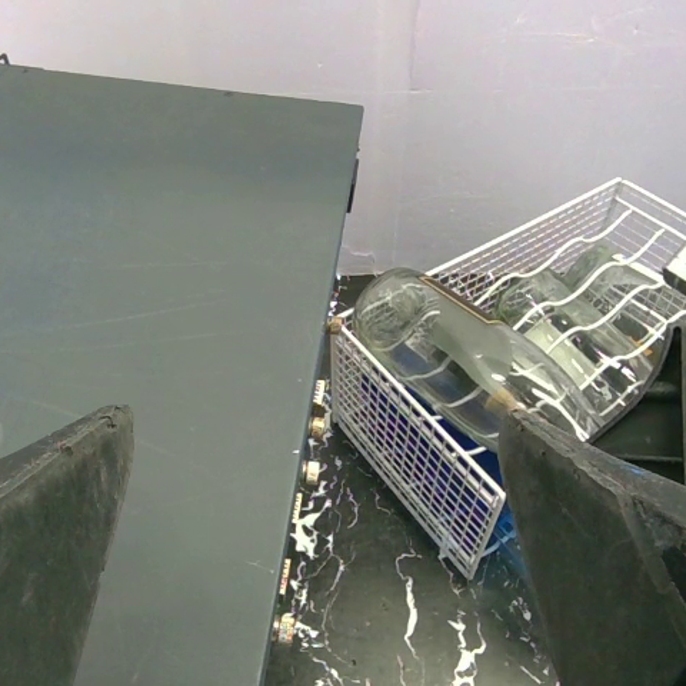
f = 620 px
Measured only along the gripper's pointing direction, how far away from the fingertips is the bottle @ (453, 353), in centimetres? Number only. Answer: 21.2
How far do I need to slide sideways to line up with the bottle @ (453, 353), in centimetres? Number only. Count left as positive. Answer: -10.0
